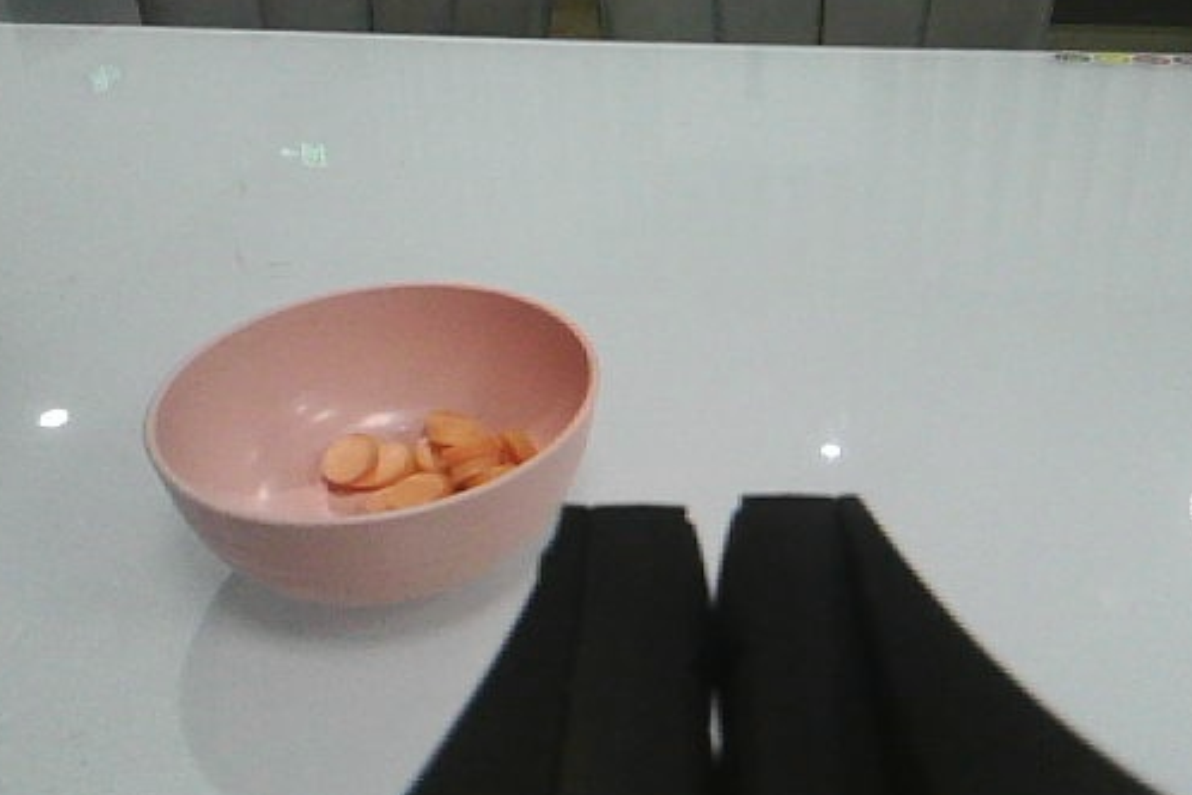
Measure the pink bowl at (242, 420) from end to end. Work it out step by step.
Real size ≈ 12.8 cm
Edges: (167, 487), (591, 402)
Size in the image = sqrt((591 - 167)^2 + (487 - 402)^2) = 432 px
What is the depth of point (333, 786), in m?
0.304
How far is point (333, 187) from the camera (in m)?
0.655
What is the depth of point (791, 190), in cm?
65.5
